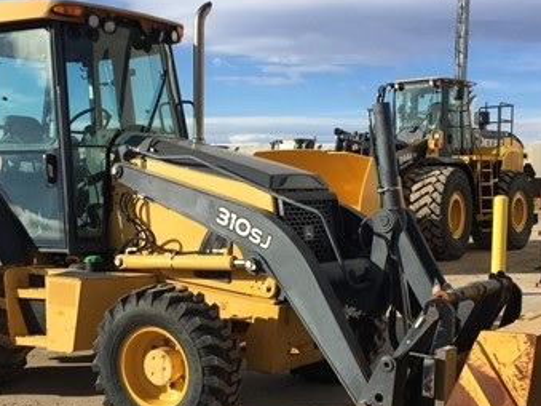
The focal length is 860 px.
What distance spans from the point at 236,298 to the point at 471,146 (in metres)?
12.1

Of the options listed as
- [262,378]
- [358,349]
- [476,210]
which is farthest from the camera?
[476,210]

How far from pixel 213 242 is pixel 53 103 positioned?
1.46 metres

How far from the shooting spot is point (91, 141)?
5.98 meters

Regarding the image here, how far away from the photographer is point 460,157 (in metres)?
16.0

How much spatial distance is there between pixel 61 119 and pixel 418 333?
2891 millimetres

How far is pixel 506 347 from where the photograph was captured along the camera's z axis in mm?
3758

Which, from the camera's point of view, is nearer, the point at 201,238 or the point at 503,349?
the point at 503,349

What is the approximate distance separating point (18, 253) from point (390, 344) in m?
2.76

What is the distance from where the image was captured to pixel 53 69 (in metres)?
5.83

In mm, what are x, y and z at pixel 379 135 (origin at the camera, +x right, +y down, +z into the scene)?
(623, -386, 5027)

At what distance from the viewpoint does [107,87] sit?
6146 millimetres

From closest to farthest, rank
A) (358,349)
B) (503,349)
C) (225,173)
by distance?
(503,349)
(358,349)
(225,173)

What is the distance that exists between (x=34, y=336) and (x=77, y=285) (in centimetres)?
73

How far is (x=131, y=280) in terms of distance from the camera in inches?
222

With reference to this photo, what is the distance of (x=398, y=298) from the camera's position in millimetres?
5148

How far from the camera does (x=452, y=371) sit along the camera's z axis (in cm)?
414

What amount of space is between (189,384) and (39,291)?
1.59m

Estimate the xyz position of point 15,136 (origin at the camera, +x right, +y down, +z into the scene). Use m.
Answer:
(-1.82, -0.47, 6.13)

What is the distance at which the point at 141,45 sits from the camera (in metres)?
6.41

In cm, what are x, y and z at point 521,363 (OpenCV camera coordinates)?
(108, 69, 372)

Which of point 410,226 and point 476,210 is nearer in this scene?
point 410,226
